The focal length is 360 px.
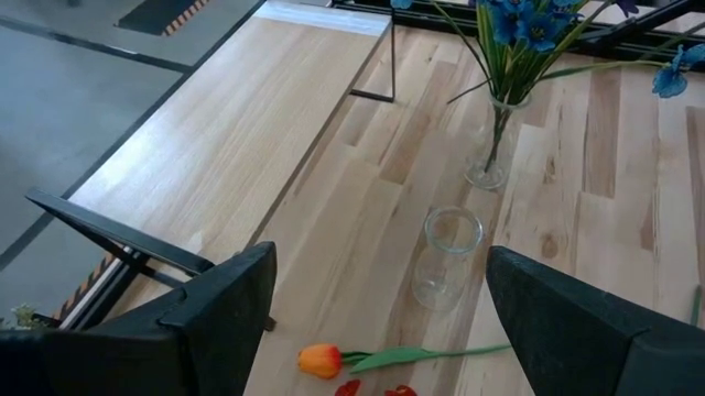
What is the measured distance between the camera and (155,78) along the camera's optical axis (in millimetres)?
2094

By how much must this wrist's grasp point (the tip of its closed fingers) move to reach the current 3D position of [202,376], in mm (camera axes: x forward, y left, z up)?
(-45, 38, -13)

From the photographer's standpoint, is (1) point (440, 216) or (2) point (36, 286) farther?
(2) point (36, 286)

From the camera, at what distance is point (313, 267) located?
0.444 m

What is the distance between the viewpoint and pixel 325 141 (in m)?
0.560

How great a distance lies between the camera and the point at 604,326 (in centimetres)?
6.4

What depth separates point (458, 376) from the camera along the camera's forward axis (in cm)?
36.4

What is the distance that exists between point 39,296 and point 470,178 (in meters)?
1.719

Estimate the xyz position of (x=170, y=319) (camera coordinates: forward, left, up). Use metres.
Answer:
(0.061, 0.032, -0.020)

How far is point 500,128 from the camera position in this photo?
0.398m

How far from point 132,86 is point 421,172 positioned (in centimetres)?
218.4

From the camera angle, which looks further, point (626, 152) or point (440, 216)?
point (626, 152)

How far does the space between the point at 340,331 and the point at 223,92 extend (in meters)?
0.304

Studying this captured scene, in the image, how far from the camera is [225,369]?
7.4 centimetres

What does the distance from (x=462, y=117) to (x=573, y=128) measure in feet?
0.540

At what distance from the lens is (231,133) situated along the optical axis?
373 mm

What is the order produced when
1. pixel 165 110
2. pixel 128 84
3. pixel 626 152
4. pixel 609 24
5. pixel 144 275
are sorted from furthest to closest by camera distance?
pixel 128 84 > pixel 609 24 > pixel 626 152 > pixel 144 275 > pixel 165 110

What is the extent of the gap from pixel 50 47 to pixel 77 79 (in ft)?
1.664

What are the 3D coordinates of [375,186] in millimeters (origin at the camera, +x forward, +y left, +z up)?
(505, -29, 21)

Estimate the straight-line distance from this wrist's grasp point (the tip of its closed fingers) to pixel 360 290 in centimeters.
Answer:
32.6

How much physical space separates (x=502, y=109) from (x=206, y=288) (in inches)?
14.48

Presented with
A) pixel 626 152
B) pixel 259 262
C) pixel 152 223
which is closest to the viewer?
pixel 259 262

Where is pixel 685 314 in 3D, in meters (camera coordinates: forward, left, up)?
(0.378, -0.354, -0.121)

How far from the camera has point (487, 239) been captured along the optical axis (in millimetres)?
448

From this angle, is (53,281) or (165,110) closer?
(165,110)

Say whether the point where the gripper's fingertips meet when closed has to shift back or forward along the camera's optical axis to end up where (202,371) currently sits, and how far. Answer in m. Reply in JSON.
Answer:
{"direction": "back", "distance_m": 0.044}

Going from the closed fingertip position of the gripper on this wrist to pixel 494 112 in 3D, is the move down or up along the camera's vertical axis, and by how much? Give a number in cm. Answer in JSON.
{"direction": "up", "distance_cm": 11.6}
